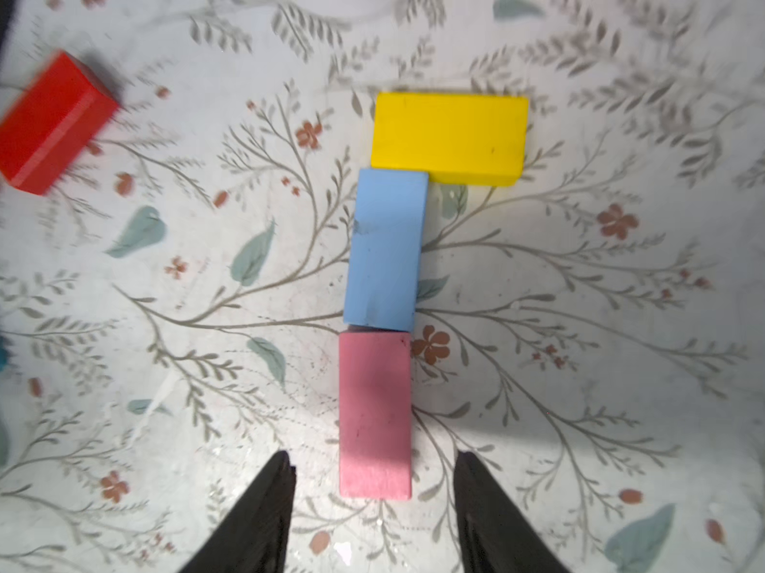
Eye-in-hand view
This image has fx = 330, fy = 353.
* **the blue block seen at (392, 192) grip opening:** 1.1 inches.
* **the red block seen at (59, 113) actual length:** 2.4 inches.
* **the pink block seen at (373, 353) width:** 1.1 inches.
